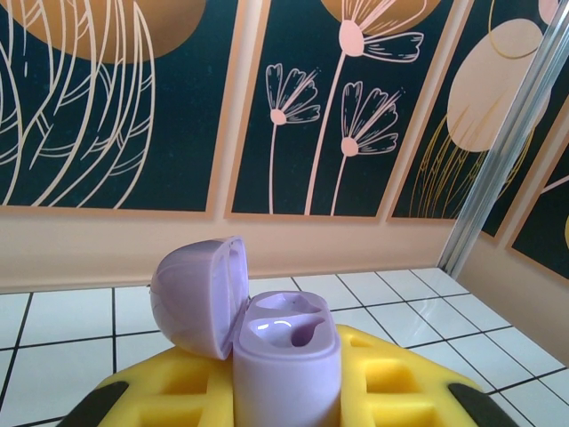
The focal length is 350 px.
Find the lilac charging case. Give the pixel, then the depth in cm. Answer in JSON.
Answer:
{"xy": [287, 351], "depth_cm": 6.0}

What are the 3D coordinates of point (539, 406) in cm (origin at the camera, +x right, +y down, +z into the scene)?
(36.5, 27.1, 49.7)

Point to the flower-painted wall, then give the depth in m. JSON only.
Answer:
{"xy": [294, 107], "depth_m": 0.541}

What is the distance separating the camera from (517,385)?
0.525 m

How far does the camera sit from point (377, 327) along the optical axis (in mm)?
575

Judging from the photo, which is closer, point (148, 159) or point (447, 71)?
point (148, 159)

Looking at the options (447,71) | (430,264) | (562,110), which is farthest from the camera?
(430,264)

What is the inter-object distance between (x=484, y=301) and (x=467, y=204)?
0.741ft

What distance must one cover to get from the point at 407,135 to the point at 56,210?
0.589m

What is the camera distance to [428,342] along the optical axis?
0.568 meters

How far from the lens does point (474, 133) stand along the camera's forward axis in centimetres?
72.5

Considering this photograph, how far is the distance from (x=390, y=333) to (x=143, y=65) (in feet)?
1.750

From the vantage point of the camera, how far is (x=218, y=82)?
0.481m

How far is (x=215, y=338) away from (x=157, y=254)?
534 millimetres

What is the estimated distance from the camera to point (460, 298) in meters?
0.726

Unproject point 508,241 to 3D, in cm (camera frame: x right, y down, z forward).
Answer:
(49.2, 5.7, 76.2)

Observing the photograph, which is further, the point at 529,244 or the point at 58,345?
the point at 529,244

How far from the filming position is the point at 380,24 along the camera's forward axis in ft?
1.756

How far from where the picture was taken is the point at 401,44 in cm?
56.5
